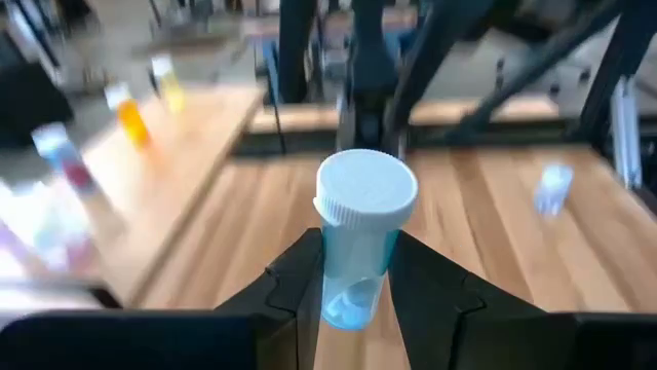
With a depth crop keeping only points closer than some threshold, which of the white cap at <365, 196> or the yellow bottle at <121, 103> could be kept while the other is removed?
the white cap
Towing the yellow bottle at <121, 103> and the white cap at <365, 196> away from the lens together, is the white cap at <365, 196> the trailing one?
yes
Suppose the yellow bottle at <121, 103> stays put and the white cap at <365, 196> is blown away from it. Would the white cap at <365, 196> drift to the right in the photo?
yes
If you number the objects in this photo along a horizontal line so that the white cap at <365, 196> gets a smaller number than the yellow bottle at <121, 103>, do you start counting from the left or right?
right
